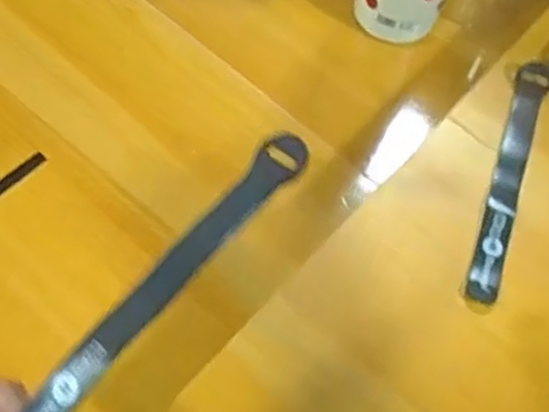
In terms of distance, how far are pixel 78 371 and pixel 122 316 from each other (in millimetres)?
30

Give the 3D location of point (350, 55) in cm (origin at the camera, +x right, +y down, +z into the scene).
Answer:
(6.6, -13.2, 65.3)

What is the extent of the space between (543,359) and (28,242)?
1.193 ft

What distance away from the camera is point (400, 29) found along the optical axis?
622 mm

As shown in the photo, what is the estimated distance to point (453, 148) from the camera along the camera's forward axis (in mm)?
537

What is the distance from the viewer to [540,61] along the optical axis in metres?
0.58

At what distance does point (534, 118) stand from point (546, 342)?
6.82 inches

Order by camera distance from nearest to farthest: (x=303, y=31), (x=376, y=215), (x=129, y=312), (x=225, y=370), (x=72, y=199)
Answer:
(x=129, y=312)
(x=225, y=370)
(x=376, y=215)
(x=72, y=199)
(x=303, y=31)

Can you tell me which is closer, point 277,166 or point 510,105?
point 277,166

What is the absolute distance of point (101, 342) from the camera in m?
0.33

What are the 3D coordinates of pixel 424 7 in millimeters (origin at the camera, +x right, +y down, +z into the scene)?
(121, -160, 605)

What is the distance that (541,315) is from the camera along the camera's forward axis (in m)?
0.48

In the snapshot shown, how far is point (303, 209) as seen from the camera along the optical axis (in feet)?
1.82

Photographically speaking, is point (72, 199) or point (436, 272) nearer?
point (436, 272)

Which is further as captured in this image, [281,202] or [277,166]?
[281,202]

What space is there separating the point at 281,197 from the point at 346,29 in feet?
0.64

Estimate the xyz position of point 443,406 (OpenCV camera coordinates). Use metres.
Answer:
(0.099, 0.118, 0.454)

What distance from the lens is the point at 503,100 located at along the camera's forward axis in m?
0.57

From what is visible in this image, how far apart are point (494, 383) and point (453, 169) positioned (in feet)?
0.48

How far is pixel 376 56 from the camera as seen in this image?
653mm

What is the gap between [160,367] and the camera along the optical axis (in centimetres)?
48.5

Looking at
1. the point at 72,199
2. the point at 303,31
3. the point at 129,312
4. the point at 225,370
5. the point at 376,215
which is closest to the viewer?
the point at 129,312

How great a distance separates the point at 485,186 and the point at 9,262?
13.78 inches
